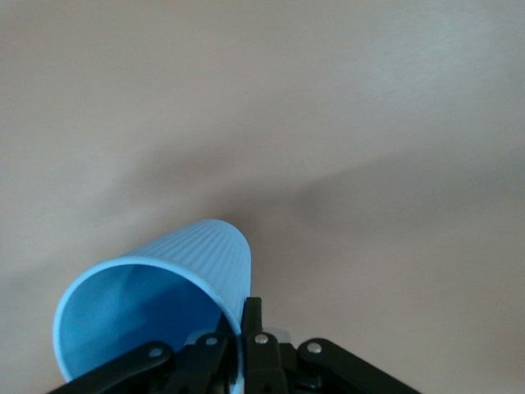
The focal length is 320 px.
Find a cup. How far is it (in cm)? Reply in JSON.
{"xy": [166, 291], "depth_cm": 20.5}
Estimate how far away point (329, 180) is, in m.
0.336
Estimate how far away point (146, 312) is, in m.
0.184
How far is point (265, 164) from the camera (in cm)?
34.4
